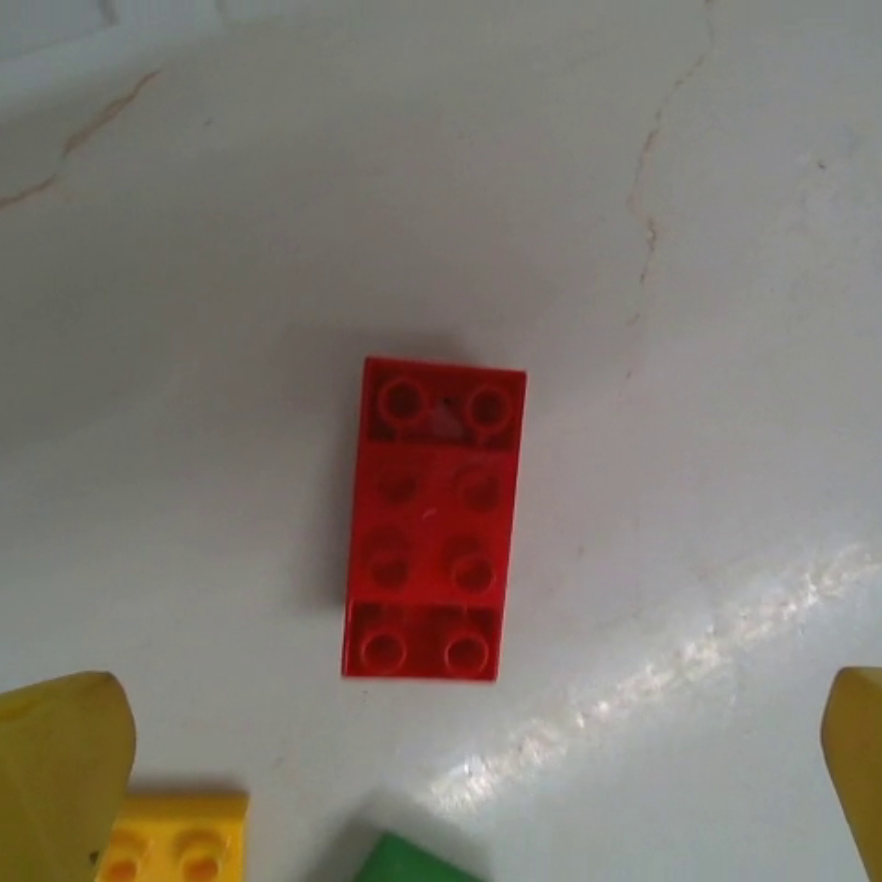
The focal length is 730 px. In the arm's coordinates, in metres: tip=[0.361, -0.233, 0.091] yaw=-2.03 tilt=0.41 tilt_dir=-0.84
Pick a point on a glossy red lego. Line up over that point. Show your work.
Glossy red lego: at (432, 520)
Going straight down, the gripper lands at: (434, 600)
Gap right in the picture ≈ 0.000 m
Gap up in the picture ≈ 0.017 m
Picture right, in the arm's axes = (cos(yaw), sin(yaw)) = (cos(-2.03), sin(-2.03)) = (-0.443, -0.896)
Picture up, in the arm's axes = (-sin(yaw), cos(yaw)) = (0.896, -0.443)
Move = gap right × picture right + gap up × picture up = 0.000 × (-0.443, -0.896) + 0.017 × (0.896, -0.443) = (0.015, -0.008) m
New position = tip + move = (0.361, -0.233) + (0.015, -0.008) = (0.376, -0.241) m
Distance to move = √(0.015² + (-0.008)²) = 0.017 m
Lined up to begin with (within 0.02 m)? 0.017 < 0.02, so yes
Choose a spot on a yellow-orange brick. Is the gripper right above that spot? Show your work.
Yellow-orange brick: at (169, 846)
Going straight down, the gripper lands at: (434, 600)
Gap right in the picture ≈ -0.055 m
Gap up in the picture ≈ -0.053 m
Picture right, in the arm's axes = (cos(yaw), sin(yaw)) = (cos(-2.03), sin(-2.03)) = (-0.443, -0.896)
Picture up, in the arm's axes = (-sin(yaw), cos(yaw)) = (0.896, -0.443)
Move = gap right × picture right + gap up × picture up = -0.055 × (-0.443, -0.896) + (-0.053) × (0.896, -0.443) = (-0.023, 0.073) m
New position = tip + move = (0.361, -0.233) + (-0.023, 0.073) = (0.338, -0.160) m
Distance to move = √((-0.023)² + 0.073²) = 0.077 m
Lined up (within 0.02 m)? 0.077 ≥ 0.02, so no
